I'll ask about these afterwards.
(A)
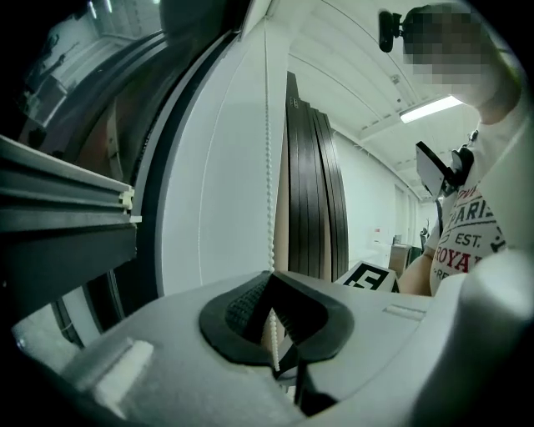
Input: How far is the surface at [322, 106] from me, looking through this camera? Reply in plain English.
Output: Approximately 157.2 cm.
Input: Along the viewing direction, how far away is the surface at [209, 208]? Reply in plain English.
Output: It's about 24.7 cm away.
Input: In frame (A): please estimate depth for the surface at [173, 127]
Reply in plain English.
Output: Depth: 19.3 cm.
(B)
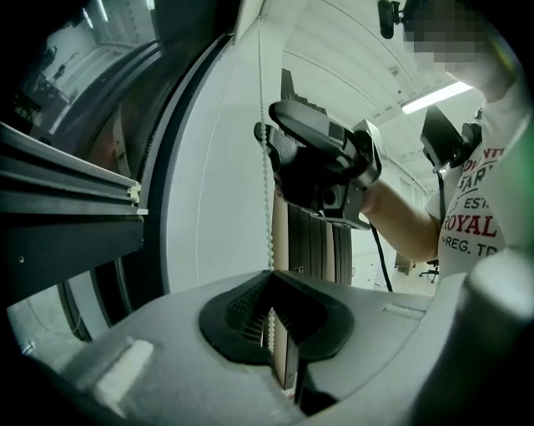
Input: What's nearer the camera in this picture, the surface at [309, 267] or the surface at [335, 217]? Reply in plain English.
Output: Going with the surface at [335, 217].
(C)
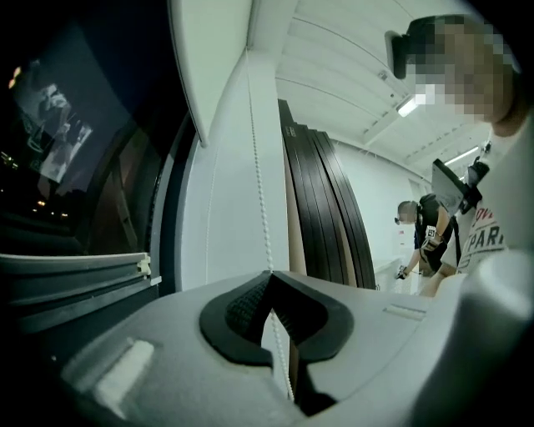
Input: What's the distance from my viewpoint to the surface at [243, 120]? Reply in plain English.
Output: Estimated at 34.8 cm.
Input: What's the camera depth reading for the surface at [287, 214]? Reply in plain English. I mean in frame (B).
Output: Estimated at 37.7 cm.
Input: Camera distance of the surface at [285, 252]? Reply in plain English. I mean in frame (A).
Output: About 35.8 cm from the camera.
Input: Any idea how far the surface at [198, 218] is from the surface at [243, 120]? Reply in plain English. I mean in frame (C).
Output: Just about 32.8 cm.
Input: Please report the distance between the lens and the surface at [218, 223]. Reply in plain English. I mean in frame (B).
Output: I'd estimate 26.9 cm.
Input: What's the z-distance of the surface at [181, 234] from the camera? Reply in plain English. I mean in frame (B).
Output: Looks like 24.4 cm.
